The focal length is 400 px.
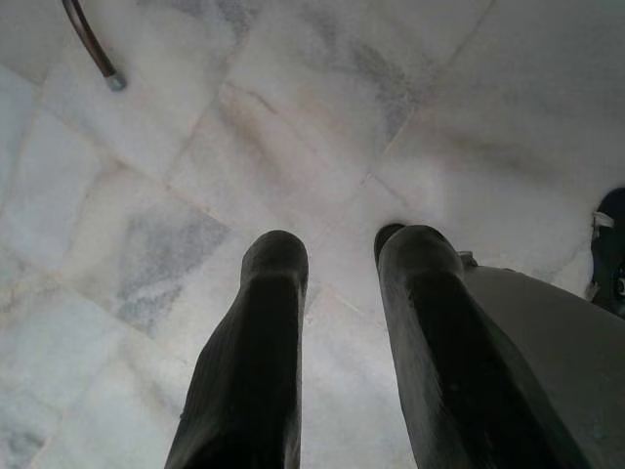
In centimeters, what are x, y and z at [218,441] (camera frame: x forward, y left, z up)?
(6.5, 1.5, -3.3)

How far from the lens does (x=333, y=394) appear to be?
2.129 feet

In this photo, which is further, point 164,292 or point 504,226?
point 164,292

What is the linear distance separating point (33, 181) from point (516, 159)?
0.772 metres

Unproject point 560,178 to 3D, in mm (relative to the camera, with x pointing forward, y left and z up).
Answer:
(568, -348, 79)

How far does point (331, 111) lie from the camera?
0.600 meters

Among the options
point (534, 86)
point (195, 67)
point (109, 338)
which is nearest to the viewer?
point (534, 86)

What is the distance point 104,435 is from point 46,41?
68.1cm

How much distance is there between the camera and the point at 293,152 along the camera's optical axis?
2.013ft

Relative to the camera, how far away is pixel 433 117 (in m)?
0.581

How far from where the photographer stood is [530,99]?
563 millimetres

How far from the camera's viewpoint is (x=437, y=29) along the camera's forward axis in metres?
0.572

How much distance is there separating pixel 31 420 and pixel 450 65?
933 millimetres

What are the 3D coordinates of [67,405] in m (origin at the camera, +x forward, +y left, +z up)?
(0.726, 0.442, -0.309)

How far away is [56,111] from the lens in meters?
0.669

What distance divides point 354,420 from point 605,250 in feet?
1.472

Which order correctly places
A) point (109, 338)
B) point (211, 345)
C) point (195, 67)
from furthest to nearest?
point (109, 338) > point (195, 67) > point (211, 345)

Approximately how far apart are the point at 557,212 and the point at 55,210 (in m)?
0.793

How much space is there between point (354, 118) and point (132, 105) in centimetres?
35.7

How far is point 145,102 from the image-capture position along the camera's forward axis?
64.3 cm

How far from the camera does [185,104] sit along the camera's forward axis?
0.633 m

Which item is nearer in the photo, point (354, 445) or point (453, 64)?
point (453, 64)

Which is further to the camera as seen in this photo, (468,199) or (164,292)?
(164,292)
